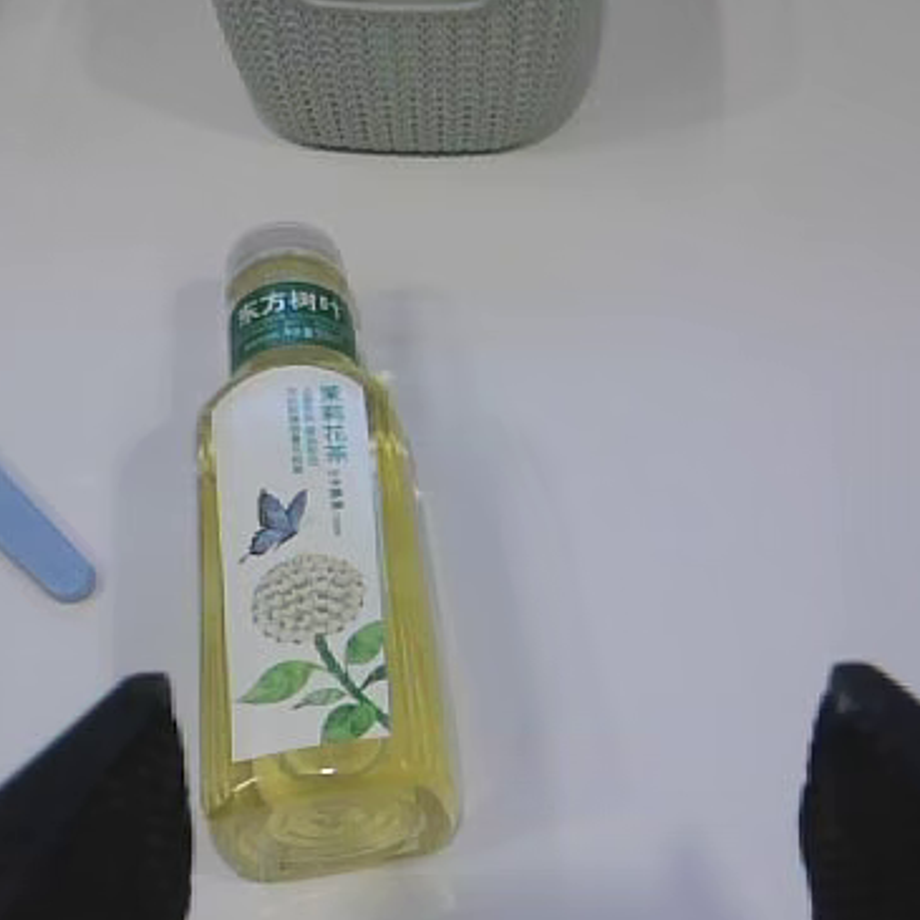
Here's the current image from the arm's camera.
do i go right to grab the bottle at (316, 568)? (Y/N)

N

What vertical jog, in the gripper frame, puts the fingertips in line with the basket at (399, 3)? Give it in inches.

Shift 1.3 inches up.

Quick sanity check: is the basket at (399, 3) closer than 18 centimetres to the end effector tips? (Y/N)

N

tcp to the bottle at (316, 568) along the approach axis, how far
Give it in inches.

About 6.9 inches, forward only.

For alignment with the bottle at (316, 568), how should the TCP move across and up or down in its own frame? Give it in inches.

You'd move 1.7 inches left and 3.4 inches down.

